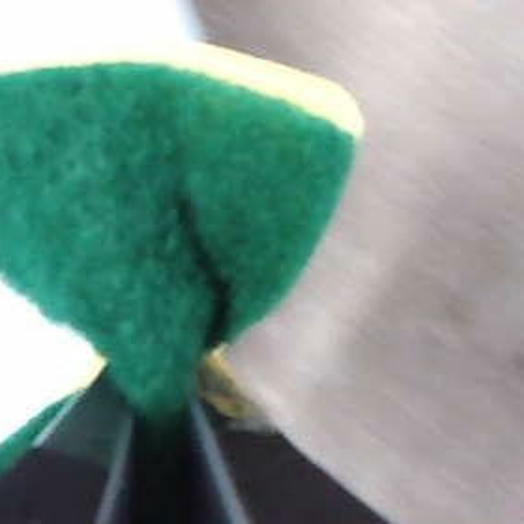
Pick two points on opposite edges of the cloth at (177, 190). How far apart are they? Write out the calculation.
Actual size ≈ 4.5 cm
Edges: (52, 66), (285, 296)
Size in pixels = √((285 - 52)² + (296 - 66)²) = 327 px
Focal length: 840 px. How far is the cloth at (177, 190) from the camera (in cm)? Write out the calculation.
Distance = focal length · actual size / size in pixels = 840 · 4.5 / 327 = 11.6 cm
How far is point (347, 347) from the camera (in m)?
0.256
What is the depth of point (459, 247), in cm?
26.1
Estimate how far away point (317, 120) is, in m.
0.119
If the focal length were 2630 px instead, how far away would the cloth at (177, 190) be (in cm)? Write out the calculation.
Distance = focal length · actual size / size in pixels = 2630 · 4.5 / 327 = 36.2 cm
